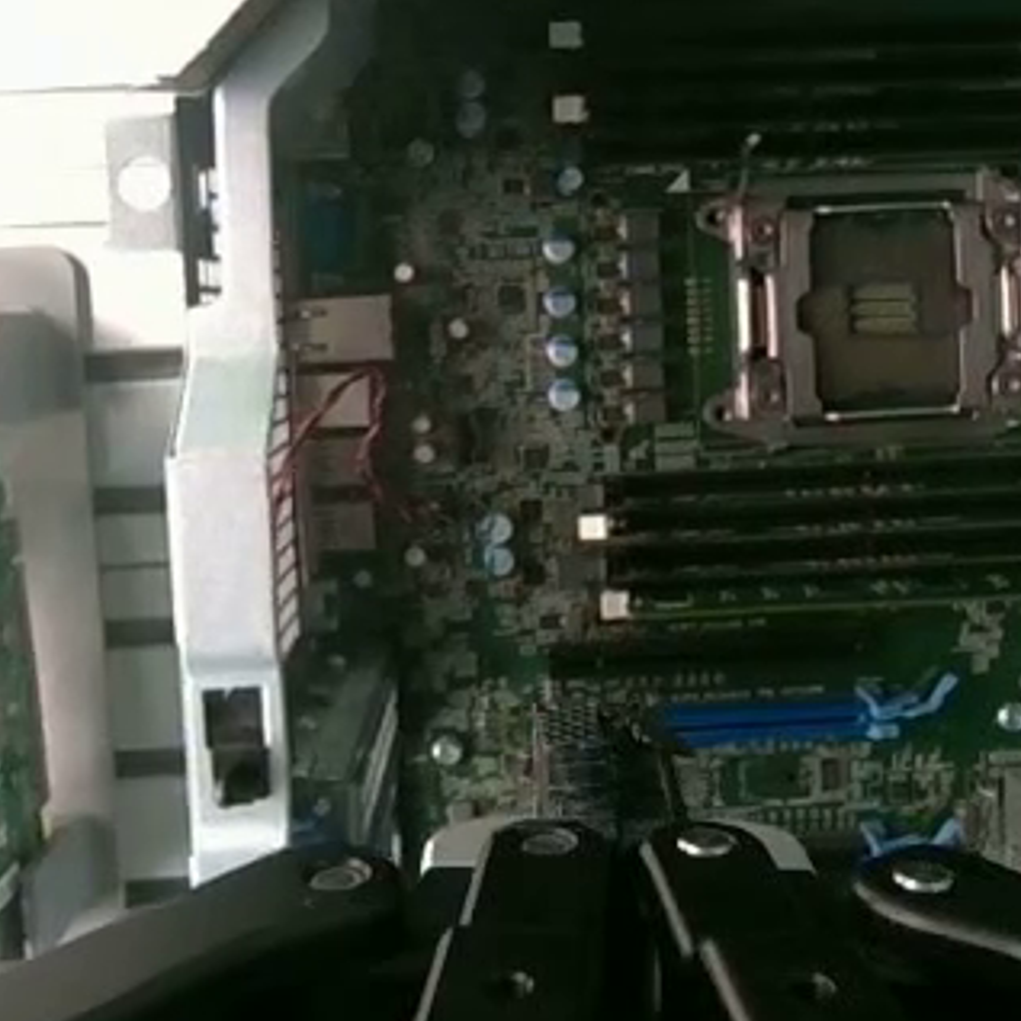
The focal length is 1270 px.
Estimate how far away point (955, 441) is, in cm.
36.2
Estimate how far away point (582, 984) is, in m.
0.085
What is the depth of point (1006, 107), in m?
0.358
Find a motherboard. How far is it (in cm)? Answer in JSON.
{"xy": [823, 438], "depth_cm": 36.0}
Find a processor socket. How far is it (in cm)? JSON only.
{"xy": [881, 287], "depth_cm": 36.0}
